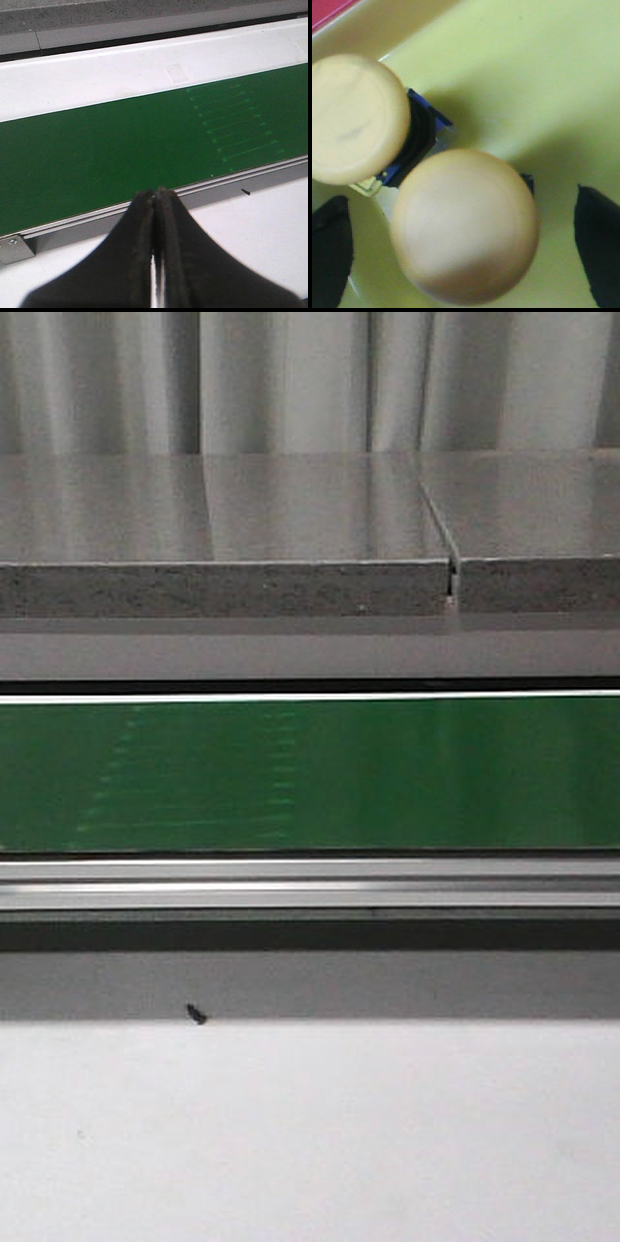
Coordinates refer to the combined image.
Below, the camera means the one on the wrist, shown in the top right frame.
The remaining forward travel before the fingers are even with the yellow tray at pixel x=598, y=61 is 0.073 meters.
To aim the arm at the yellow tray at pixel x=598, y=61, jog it 0.061 meters to the right and 0.036 meters up.
